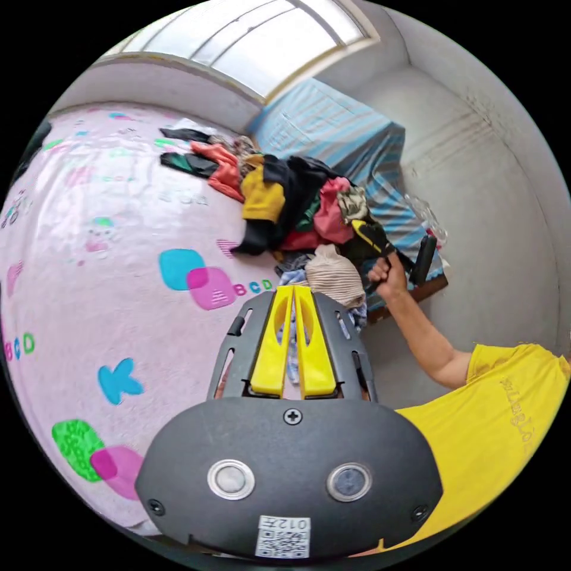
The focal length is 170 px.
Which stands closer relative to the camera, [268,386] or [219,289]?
[268,386]

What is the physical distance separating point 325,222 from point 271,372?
2.371 feet

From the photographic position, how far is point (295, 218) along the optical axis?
2.186 feet

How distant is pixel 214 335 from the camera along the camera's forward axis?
36.3 centimetres

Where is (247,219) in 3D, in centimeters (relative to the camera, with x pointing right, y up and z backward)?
(-15.6, 28.3, -61.1)

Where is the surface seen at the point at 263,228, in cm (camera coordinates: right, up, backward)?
(-8.8, 23.7, -59.7)

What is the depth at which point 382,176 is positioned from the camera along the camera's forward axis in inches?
34.25

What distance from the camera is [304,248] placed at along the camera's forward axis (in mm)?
733

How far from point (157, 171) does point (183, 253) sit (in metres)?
0.461

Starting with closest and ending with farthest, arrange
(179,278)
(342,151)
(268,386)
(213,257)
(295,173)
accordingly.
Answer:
(268,386) → (179,278) → (213,257) → (295,173) → (342,151)

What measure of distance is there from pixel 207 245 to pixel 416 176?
6.161 feet

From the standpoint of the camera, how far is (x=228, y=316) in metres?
0.417

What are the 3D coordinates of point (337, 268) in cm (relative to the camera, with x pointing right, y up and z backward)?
(20.1, 9.0, -64.0)

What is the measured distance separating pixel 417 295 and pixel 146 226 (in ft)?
4.525

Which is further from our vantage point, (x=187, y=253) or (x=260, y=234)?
(x=260, y=234)

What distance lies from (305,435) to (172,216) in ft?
1.994

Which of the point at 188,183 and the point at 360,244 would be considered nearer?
the point at 188,183

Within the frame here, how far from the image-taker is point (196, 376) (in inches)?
11.25

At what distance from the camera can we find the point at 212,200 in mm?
602

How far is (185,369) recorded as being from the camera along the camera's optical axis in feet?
0.910

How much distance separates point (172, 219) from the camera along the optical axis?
42.3cm

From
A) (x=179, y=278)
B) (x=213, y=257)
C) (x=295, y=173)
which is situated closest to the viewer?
(x=179, y=278)

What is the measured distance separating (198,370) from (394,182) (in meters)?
1.509
